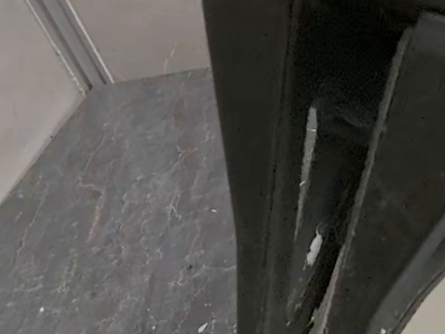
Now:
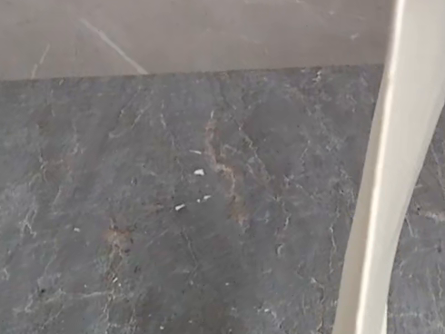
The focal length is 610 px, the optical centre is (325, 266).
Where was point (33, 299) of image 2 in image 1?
[183, 275]
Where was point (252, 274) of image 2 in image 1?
hidden
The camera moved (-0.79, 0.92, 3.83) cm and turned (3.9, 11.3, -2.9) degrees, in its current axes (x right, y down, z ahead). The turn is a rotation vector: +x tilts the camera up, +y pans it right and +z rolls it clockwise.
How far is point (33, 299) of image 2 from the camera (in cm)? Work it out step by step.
Match in image 1: (183, 275)
Lens distortion: small
With the camera's turn undone = (183, 275) rotated by (-3.9, -11.3, 2.9) degrees = (46, 308)
Shift in x = 46 - 33 = 13 px
Pixels from centre = 46 - 325 = -279 px
Depth = (focal length * move right - pixels from centre * move ahead) / shift = (610 * (-0.79) - (-279) * 3.83) / 13 = (-481.9 - (-1068.57)) / 13 = 586.67 / 13 = 45.1 cm
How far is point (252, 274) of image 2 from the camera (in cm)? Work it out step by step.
Match in image 1: hidden, so can't triangulate
Depth by eye ≈ 44.6 cm
